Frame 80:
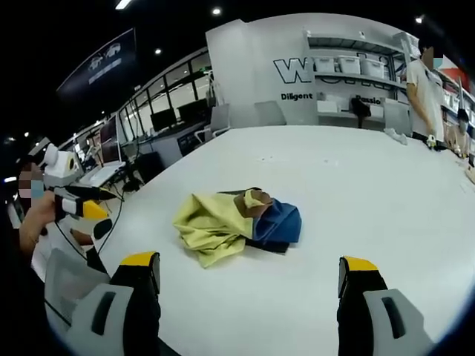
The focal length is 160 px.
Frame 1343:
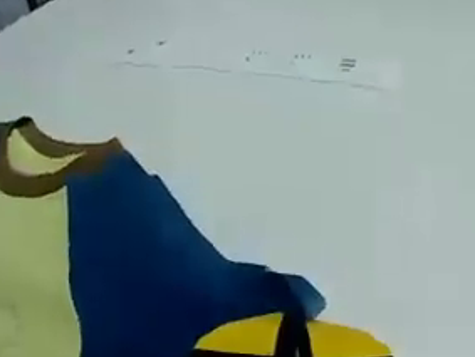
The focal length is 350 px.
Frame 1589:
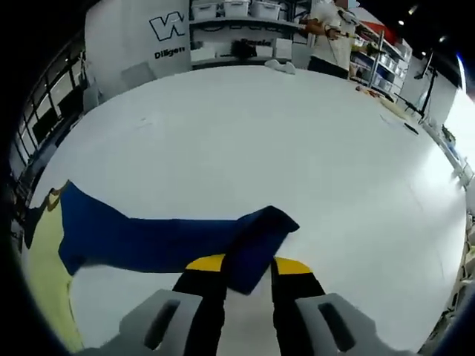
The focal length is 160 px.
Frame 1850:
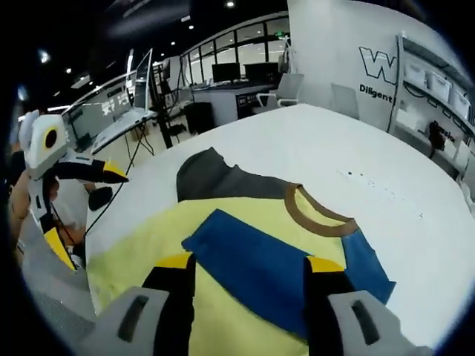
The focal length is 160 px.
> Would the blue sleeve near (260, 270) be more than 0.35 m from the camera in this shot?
Nope.
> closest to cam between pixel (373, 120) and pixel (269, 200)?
Pixel (269, 200).
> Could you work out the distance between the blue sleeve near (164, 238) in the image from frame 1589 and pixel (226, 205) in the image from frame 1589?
0.07 m.
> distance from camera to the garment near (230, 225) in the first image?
0.25 m.
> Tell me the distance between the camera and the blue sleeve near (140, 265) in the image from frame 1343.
0.16 m.
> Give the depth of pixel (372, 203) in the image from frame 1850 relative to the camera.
0.24 m.
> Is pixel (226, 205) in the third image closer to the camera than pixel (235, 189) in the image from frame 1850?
Yep.
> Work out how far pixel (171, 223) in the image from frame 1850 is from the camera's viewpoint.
0.24 m.
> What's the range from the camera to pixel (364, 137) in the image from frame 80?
0.65 m.
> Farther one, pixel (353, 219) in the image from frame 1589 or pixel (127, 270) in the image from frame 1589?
Pixel (353, 219) in the image from frame 1589.
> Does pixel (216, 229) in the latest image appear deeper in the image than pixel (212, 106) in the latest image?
Nope.
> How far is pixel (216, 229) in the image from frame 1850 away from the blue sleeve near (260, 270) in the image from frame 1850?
0.09 m.
